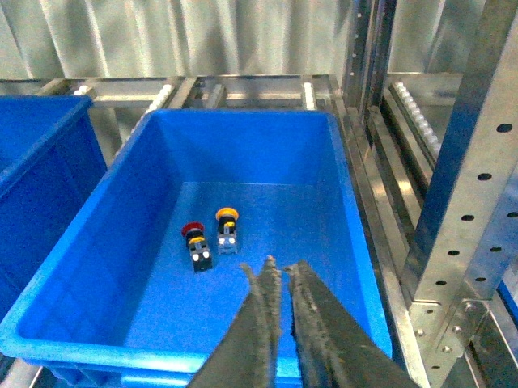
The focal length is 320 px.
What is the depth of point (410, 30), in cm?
102.7
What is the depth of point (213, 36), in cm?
104.8
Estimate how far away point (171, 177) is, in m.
0.681
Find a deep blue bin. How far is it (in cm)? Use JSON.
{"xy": [116, 309], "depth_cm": 45.3}
